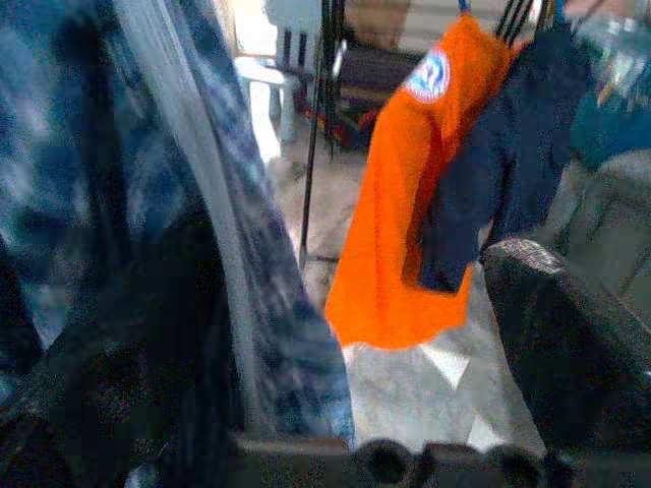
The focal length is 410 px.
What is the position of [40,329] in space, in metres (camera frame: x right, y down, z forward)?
(-0.061, 0.020, 0.087)

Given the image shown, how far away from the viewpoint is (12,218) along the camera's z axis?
3.13 inches

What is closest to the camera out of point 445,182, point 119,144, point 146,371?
point 146,371

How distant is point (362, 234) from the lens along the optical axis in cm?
58.2

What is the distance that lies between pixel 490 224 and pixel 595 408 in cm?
58.4

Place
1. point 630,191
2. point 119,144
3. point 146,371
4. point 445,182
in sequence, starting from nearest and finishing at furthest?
point 146,371
point 119,144
point 445,182
point 630,191

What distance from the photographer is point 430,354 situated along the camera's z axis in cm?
100.4

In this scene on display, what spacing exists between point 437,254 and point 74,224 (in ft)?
1.62

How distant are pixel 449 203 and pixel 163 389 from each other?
482mm

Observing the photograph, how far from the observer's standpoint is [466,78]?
0.54 meters

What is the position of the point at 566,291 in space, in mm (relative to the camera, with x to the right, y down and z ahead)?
(42, 9, 71)

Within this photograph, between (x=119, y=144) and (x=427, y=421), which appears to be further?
(x=427, y=421)

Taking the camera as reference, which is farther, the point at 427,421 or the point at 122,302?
the point at 427,421

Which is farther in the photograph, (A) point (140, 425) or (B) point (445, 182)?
(B) point (445, 182)

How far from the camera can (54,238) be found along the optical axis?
0.272 feet

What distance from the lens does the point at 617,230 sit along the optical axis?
0.82 metres

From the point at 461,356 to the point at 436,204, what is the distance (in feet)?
2.03

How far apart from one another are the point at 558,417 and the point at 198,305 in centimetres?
6.7

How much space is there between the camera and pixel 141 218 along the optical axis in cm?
9.1

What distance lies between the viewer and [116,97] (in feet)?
0.27

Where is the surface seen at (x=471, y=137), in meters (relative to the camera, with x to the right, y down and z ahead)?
(0.179, -0.124, 0.507)

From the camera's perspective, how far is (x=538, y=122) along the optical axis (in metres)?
0.53

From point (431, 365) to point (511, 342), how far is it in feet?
3.14
